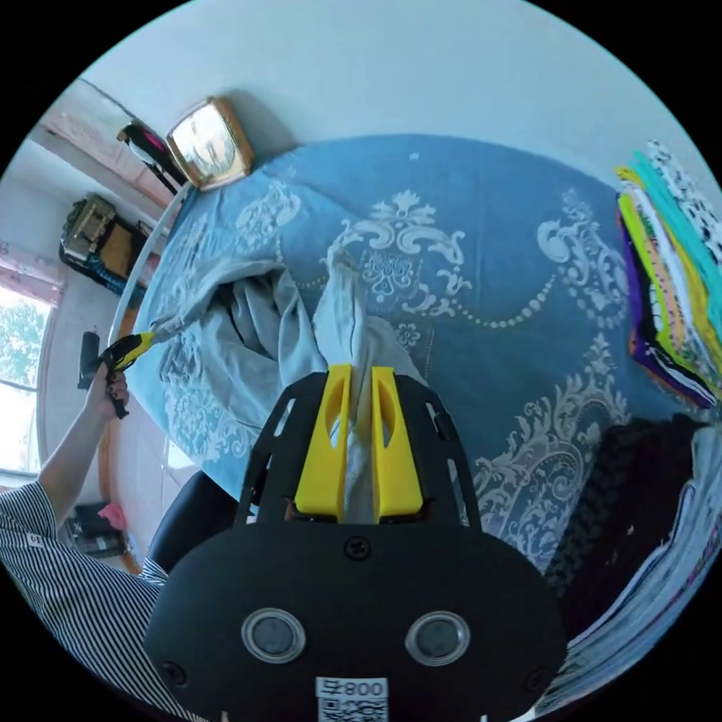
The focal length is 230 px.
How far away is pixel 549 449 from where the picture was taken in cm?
22.8

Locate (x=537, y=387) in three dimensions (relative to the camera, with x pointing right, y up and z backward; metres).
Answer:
(0.238, -0.033, -0.251)

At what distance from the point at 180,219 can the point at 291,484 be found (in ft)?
3.686

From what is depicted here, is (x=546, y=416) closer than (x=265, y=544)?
No

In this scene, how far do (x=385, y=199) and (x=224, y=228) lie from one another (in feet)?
1.566

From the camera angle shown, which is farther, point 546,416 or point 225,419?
point 225,419

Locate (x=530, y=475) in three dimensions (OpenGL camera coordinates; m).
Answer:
(0.227, -0.149, -0.228)

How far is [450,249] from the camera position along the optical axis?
1.069ft

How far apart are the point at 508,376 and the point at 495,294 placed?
0.120 m

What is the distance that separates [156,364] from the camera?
1.581 ft

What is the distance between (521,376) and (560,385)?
6.3 centimetres

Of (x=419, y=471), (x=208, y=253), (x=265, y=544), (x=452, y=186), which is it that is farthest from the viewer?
(x=208, y=253)

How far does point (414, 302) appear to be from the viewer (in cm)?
32.7

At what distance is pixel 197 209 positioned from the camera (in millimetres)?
639

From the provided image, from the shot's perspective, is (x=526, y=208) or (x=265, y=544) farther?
(x=526, y=208)

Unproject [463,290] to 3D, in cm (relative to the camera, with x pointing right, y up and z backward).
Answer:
(15.1, 10.6, -30.9)

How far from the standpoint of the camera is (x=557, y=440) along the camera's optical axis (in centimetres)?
22.6

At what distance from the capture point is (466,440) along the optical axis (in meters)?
0.268

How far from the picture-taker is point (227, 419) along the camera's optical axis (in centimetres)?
38.0

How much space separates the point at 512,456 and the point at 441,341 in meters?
0.184

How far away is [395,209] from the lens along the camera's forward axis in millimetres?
368

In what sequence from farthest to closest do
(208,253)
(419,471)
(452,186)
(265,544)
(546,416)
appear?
1. (208,253)
2. (452,186)
3. (546,416)
4. (419,471)
5. (265,544)

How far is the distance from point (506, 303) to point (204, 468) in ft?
2.046
